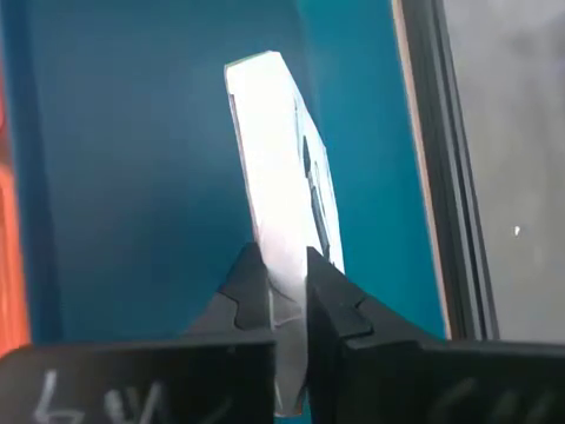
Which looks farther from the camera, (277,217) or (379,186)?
(379,186)

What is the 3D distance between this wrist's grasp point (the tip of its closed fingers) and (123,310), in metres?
0.116

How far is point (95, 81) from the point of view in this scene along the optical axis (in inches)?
7.56

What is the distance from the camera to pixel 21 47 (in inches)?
6.79

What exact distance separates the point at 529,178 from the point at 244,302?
183.2 centimetres

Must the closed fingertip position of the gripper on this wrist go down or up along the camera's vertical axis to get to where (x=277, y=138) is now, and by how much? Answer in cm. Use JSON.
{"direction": "up", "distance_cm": 3.5}

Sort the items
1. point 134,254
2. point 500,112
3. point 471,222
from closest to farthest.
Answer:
point 134,254 → point 471,222 → point 500,112

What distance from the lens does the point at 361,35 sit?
0.753ft

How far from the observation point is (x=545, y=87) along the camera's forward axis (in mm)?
1747

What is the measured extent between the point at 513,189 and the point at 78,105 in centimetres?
168.5

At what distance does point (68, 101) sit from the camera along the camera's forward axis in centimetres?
18.4

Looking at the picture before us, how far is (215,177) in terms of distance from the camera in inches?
8.75

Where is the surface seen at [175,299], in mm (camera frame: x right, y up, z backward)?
(-58, -48, -202)

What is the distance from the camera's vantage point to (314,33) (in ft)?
0.845

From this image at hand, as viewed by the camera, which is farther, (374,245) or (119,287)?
(374,245)

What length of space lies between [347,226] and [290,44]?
0.128 metres

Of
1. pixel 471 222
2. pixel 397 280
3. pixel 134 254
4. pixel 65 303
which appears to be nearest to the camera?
pixel 65 303

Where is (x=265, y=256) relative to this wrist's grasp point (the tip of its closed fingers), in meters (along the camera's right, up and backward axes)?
(-0.003, 0.008, 0.020)

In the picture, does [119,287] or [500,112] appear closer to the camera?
[119,287]

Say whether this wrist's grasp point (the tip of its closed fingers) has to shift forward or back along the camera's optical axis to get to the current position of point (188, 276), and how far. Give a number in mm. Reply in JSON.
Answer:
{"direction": "forward", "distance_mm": 98}

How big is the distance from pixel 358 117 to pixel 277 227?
0.554 feet

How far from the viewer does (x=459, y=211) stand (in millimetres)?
306

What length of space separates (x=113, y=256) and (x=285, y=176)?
135 millimetres

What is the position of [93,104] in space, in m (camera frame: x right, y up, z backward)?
(-0.099, 0.057, -0.190)

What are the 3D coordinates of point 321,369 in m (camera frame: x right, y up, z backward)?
(0.008, -0.031, -0.076)

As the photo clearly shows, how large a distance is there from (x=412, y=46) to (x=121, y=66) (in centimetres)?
23.0

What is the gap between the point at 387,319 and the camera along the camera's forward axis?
71 mm
